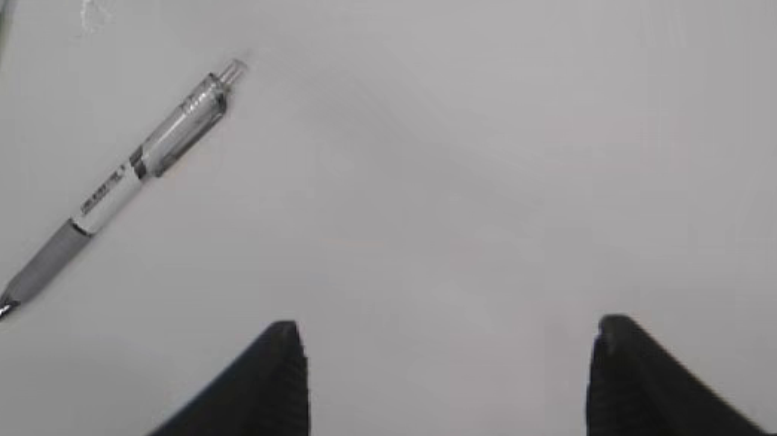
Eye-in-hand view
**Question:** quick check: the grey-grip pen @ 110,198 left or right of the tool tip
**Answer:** left

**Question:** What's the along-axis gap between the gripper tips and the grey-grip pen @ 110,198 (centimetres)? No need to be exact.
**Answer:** 18 centimetres

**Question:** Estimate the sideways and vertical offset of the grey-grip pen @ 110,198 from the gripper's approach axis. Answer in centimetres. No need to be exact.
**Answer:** left 14 centimetres, down 6 centimetres

